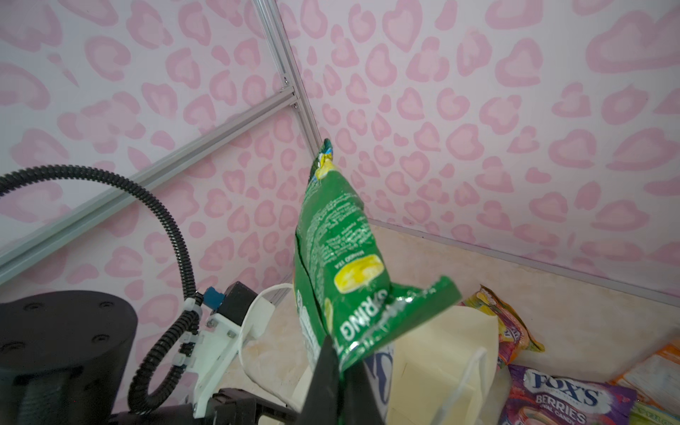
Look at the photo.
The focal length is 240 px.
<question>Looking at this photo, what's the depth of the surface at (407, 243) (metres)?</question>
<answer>0.65 metres</answer>
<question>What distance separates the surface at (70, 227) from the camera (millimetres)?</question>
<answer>363 millimetres</answer>
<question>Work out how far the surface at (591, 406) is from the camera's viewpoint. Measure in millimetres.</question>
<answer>304 millimetres</answer>
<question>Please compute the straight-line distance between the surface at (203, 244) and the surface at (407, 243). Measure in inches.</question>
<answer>20 inches</answer>
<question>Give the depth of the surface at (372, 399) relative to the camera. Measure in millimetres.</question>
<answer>64 millimetres</answer>
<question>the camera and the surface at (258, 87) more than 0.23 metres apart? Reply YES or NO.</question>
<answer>YES</answer>
